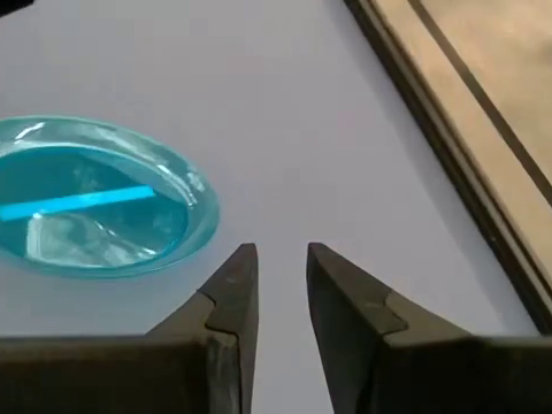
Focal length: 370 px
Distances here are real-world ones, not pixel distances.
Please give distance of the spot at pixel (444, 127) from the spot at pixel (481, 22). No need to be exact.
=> about 218 cm
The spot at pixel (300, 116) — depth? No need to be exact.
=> about 34 cm
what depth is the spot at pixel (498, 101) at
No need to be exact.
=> about 185 cm
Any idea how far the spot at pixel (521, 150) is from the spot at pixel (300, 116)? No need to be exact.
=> about 173 cm
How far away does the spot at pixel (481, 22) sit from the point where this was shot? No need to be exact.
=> about 211 cm
